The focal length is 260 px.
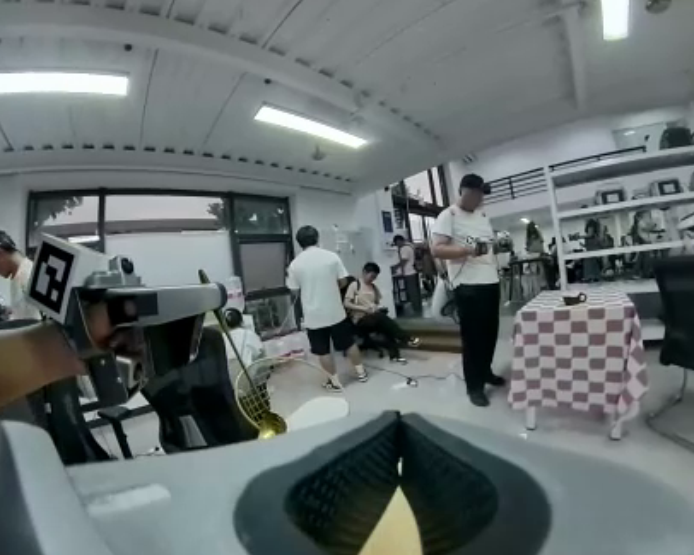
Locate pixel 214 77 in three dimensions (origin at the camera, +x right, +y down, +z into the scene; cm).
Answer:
(-123.0, -173.5, 189.3)

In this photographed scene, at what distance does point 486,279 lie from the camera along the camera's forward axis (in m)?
1.703

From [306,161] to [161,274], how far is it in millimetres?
2590

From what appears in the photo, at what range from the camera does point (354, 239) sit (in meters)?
4.819

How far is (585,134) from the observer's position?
4872 mm

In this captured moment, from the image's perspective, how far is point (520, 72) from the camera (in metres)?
1.880

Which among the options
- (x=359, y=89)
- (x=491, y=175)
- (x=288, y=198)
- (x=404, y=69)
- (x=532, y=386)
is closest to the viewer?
(x=532, y=386)

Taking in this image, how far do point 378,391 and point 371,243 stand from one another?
10.811 feet

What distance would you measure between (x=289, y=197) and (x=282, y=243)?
794 mm

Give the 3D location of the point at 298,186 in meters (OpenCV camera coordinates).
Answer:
(-0.823, -1.482, 4.178)

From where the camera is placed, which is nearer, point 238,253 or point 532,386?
point 532,386

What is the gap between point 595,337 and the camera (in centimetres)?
90.5

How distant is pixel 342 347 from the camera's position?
259.9 centimetres

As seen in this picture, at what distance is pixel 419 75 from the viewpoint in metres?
2.115

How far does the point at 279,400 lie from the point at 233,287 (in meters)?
1.424

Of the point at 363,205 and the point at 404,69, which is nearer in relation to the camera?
the point at 404,69

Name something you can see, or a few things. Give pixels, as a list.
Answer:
- spoon [260,422]

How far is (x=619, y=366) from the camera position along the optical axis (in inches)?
31.65
